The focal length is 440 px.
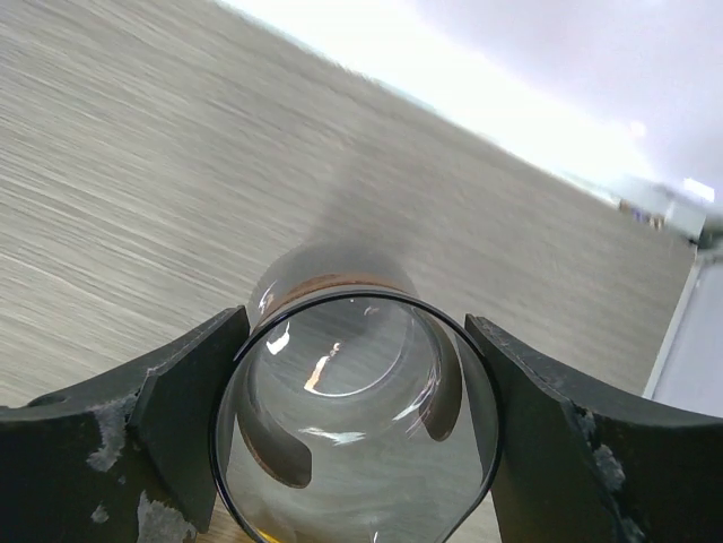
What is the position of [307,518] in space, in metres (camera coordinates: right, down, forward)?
(-0.016, 0.070, 0.125)

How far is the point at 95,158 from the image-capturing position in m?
0.28

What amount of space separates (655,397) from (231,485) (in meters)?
0.33

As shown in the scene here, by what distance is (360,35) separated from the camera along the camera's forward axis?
303 millimetres

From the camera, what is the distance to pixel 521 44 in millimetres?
253

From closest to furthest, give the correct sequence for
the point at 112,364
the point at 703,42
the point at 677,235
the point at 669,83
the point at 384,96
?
the point at 703,42, the point at 669,83, the point at 112,364, the point at 384,96, the point at 677,235

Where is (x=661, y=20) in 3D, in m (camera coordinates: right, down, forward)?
(0.138, -0.116, 0.203)

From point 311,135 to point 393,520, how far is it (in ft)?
0.79

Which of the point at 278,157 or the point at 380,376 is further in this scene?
the point at 278,157

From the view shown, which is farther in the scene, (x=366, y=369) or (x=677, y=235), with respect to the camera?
(x=677, y=235)

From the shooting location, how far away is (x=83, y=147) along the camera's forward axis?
27.8cm

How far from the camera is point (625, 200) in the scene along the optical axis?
0.33 metres

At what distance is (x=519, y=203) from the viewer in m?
0.31

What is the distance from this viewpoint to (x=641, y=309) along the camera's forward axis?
1.061 feet

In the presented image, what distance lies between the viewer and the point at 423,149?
306 millimetres

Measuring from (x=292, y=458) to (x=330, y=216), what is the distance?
0.18 metres

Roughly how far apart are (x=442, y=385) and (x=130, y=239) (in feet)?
0.74
